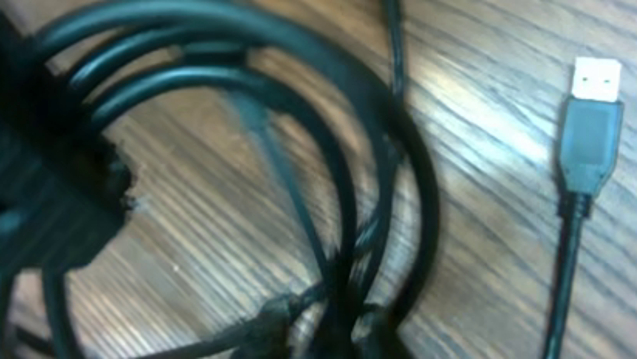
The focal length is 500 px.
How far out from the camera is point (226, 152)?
0.190m

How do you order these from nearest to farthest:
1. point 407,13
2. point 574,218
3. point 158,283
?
1. point 574,218
2. point 407,13
3. point 158,283

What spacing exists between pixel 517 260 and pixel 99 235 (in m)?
0.122

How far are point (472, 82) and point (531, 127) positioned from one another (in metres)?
0.024

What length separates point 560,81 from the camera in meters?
0.154

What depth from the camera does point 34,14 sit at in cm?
22.7

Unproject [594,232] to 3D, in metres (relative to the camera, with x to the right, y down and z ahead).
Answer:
(0.083, 0.016, 0.148)

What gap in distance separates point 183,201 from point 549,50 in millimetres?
140

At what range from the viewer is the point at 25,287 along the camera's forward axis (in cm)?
21.5

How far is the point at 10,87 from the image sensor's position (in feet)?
0.215

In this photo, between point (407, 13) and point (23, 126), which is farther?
point (407, 13)

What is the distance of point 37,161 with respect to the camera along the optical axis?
68 millimetres

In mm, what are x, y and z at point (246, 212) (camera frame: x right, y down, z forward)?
(-26, 12, 185)

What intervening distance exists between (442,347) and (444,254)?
29 millimetres

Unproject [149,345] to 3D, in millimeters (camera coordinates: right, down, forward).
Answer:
(-63, 62, 193)

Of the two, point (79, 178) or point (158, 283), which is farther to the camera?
point (158, 283)

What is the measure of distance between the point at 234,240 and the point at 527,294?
0.101m

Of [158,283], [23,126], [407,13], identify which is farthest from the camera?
[158,283]

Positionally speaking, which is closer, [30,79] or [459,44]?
[30,79]

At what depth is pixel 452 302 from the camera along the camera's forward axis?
16.0cm

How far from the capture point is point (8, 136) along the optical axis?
0.064 metres

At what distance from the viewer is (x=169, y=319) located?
19.2cm

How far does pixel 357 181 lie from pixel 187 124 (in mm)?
72
